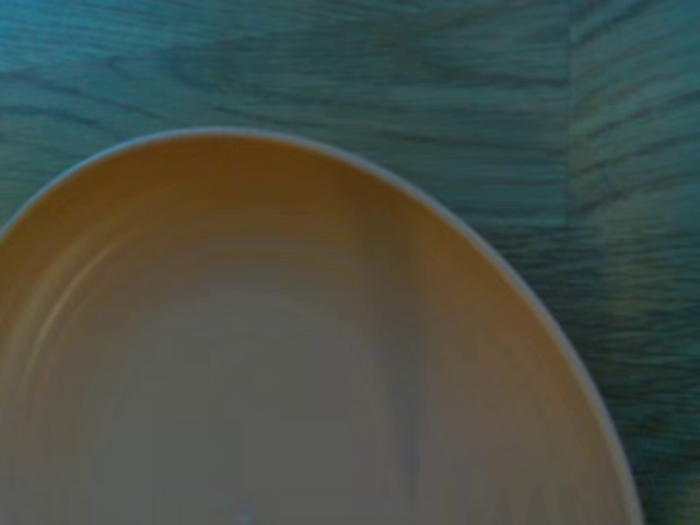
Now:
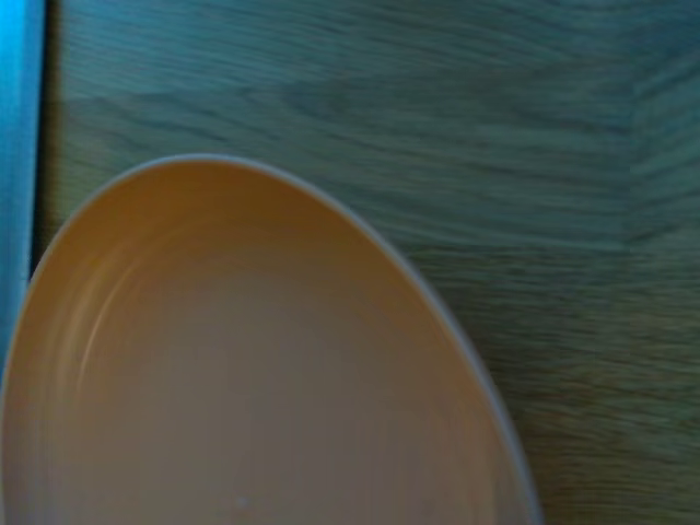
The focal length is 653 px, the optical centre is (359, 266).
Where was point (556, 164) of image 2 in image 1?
[485, 128]
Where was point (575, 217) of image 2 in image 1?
[512, 189]
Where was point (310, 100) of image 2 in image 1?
[191, 67]
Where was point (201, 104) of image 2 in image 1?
[63, 80]
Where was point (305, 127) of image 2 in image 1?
[189, 100]
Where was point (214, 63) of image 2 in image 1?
[75, 31]
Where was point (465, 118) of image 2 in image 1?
[376, 79]
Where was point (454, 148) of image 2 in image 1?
[366, 116]
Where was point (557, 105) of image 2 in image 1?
[482, 58]
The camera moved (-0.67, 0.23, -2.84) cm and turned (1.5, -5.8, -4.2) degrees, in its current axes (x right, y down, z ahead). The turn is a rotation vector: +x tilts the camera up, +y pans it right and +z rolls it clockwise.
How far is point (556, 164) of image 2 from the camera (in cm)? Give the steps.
Match in image 1: (485, 128)
Lens distortion: small
Corrected for the turn = (485, 128) rotated by (-1.5, 5.8, 4.2) degrees = (564, 155)
Shift in y = 155 - 164 = -9 px, too small to triangulate
Depth by eye ≈ 16.5 cm
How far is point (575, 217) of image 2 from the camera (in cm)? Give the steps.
Match in image 1: (512, 189)
Lens distortion: small
Corrected for the turn = (512, 189) rotated by (-1.5, 5.8, 4.2) degrees = (588, 218)
Shift in x = 588 - 575 = 13 px
Pixels from centre = 588 - 359 = 229 px
Depth = (focal length * move right - pixels from centre * move ahead) / shift = (653 * (-0.67) - 229 * (-2.84)) / 13 = (-437.51 - (-650.36)) / 13 = 212.85 / 13 = 16.4 cm
